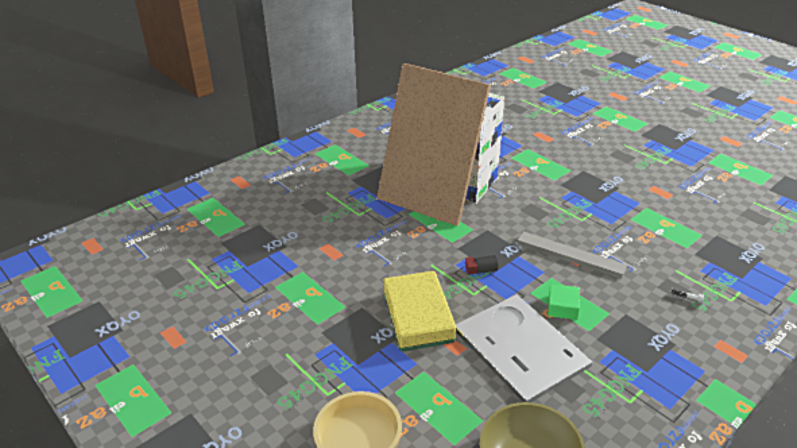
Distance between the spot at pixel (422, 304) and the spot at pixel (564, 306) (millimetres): 166
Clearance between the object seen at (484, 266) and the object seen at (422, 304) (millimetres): 46
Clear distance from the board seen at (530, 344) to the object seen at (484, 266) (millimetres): 49
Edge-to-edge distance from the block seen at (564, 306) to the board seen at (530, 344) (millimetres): 12
